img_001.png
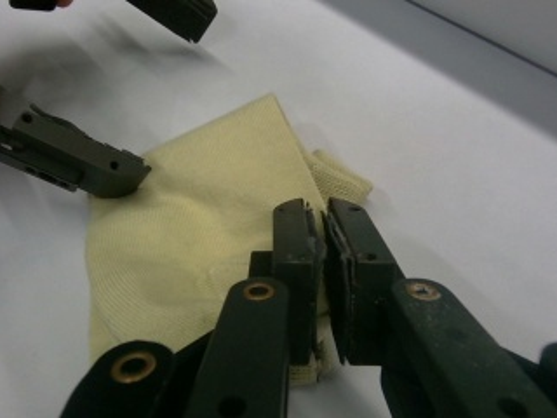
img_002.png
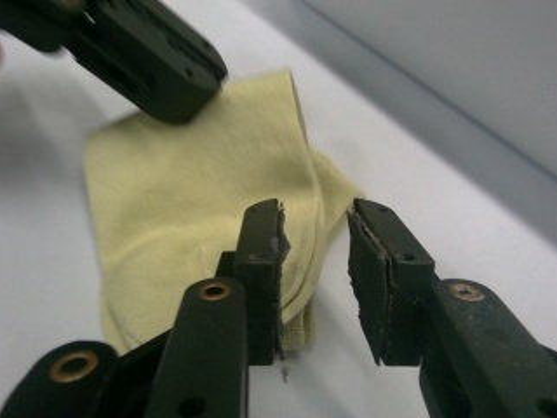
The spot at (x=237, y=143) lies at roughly 123 millimetres from the camera.
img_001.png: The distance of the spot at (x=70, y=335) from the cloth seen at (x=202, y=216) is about 66 millimetres.
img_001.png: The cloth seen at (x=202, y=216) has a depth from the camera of 110 millimetres.
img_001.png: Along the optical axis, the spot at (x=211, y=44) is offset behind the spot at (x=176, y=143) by 68 millimetres.
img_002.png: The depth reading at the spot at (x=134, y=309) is 110 millimetres.
